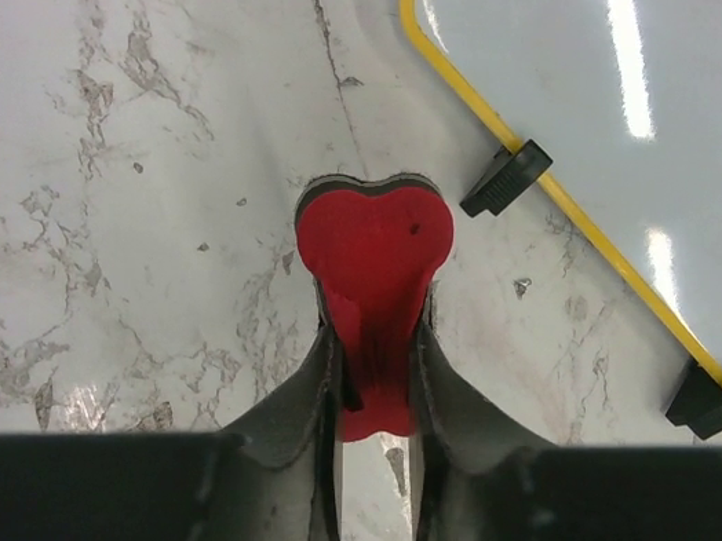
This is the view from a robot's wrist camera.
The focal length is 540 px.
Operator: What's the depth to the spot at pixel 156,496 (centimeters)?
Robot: approximately 3.6 centimetres
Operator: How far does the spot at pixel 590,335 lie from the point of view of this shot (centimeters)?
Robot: approximately 25.7 centimetres
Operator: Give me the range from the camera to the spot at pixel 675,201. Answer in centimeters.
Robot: approximately 22.7 centimetres
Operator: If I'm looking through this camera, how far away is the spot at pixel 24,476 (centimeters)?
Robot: approximately 3.6 centimetres
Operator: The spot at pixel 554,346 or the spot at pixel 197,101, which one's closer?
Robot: the spot at pixel 197,101
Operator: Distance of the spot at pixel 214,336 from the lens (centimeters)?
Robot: approximately 21.2 centimetres
